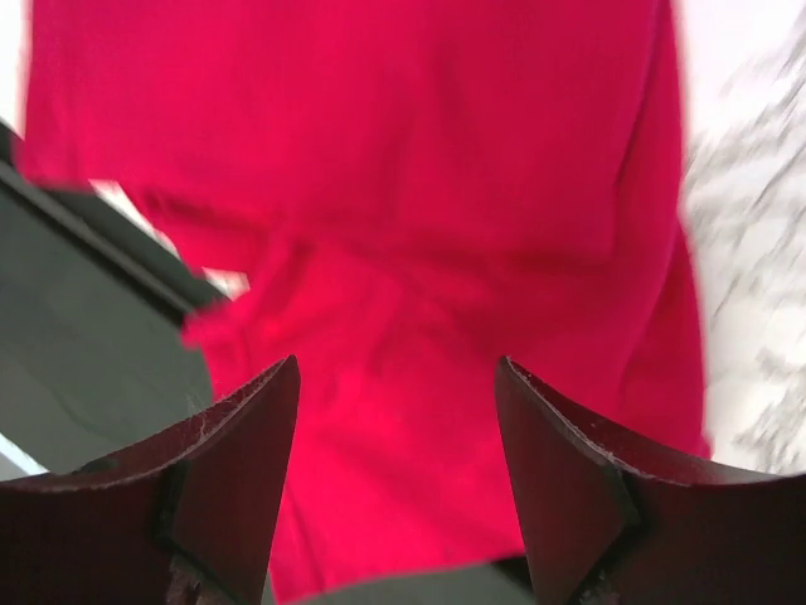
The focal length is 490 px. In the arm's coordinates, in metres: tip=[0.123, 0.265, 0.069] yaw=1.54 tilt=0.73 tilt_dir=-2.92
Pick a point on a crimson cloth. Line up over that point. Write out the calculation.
Crimson cloth: at (437, 182)
Where the gripper would land: (422, 336)
Gap right in the image ≈ 0.007 m
Gap up in the image ≈ 0.058 m
Image right, in the arm's axes = (cos(yaw), sin(yaw)) = (cos(1.54), sin(1.54)) = (0.031, 1.000)
Image up, in the arm's axes = (-sin(yaw), cos(yaw)) = (-1.000, 0.031)
Move = gap right × image right + gap up × image up = 0.007 × (0.031, 1.000) + 0.058 × (-1.000, 0.031) = (-0.058, 0.009) m
New position = tip + move = (0.123, 0.265) + (-0.058, 0.009) = (0.065, 0.274) m
Length of the move = √((-0.058)² + 0.009²) = 0.059 m
Lined up before the move (within 0.02 m)? 0.059 ≥ 0.02, so no
